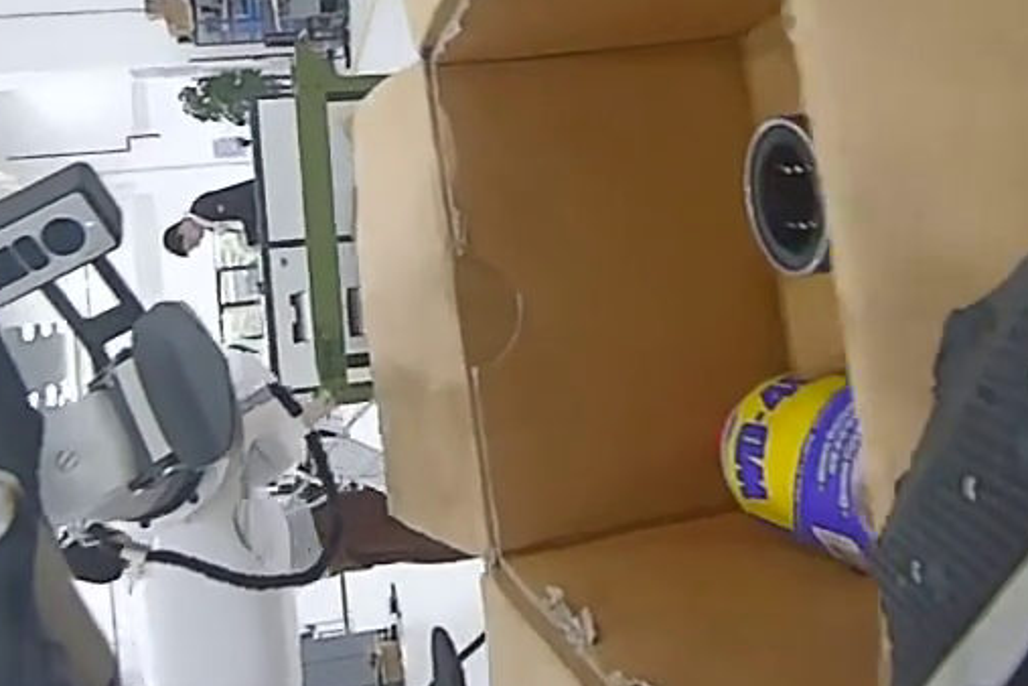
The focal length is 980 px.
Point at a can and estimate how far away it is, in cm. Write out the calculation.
Location: (787, 445)
Opposite edges: (784, 376), (800, 539)
Span in pixels = √((800 - 784)² + (539 - 376)²) = 164 px
Actual span ≈ 6.0 cm
Depth = focal length · actual span / span in pixels = 980 · 6.0 / 164 = 35.9 cm
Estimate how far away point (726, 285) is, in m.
0.451
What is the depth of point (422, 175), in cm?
46.1
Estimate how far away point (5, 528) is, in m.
0.081
